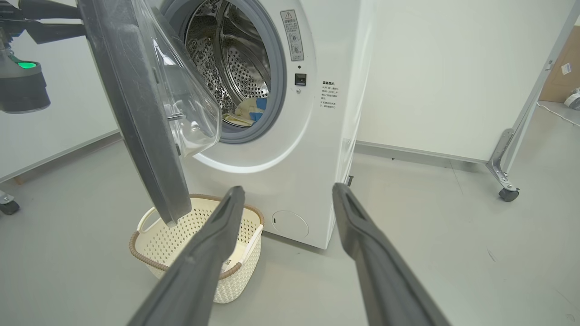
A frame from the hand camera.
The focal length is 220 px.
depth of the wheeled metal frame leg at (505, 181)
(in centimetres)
86.1cm.
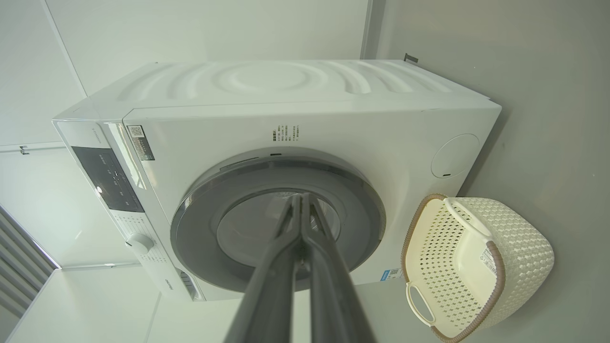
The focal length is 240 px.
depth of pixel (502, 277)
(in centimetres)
30.0cm.
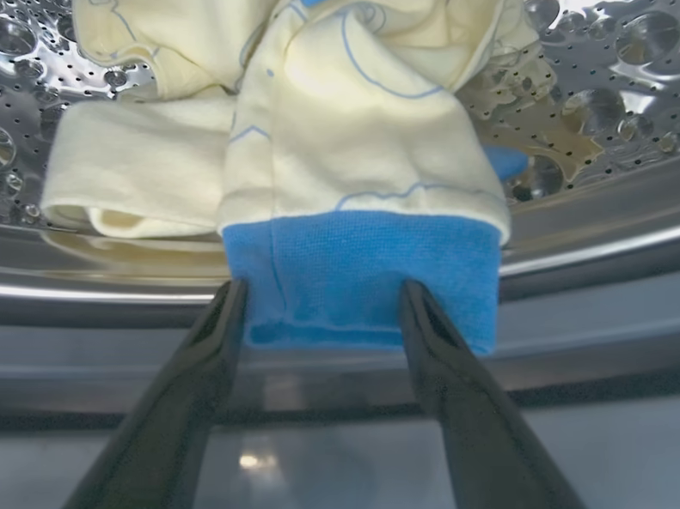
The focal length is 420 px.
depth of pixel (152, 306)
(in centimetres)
11.6cm.
